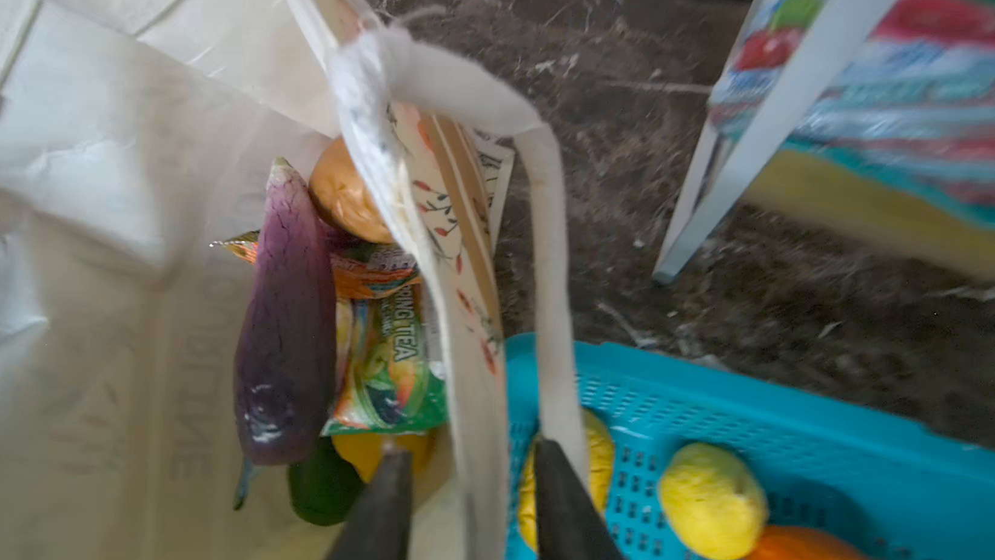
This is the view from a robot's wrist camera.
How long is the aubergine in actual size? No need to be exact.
About 6 inches.
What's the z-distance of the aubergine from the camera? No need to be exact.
About 6 inches.
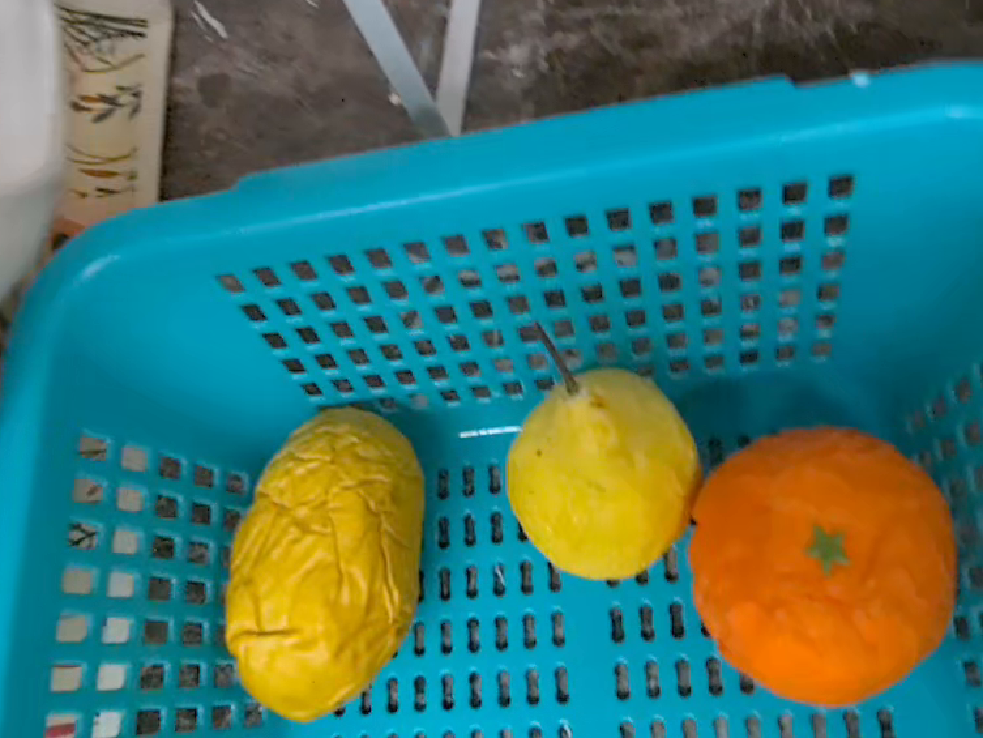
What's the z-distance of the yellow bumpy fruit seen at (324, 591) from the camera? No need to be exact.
About 9 inches.
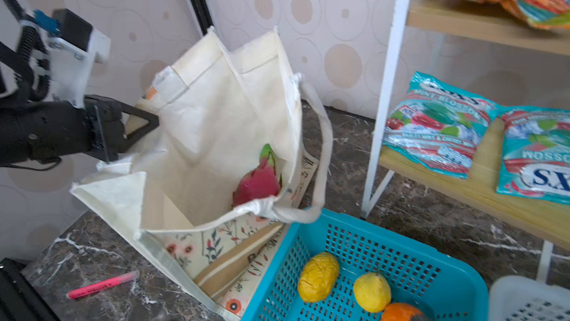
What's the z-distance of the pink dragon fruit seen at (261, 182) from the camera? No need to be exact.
About 17 inches.
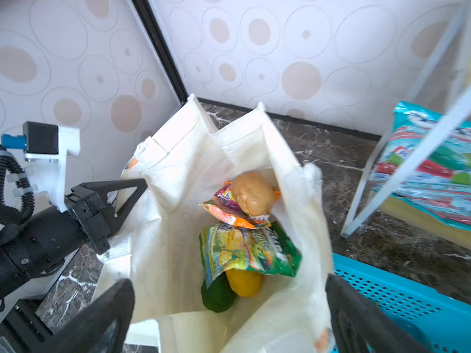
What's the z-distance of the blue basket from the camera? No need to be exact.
About 11 inches.
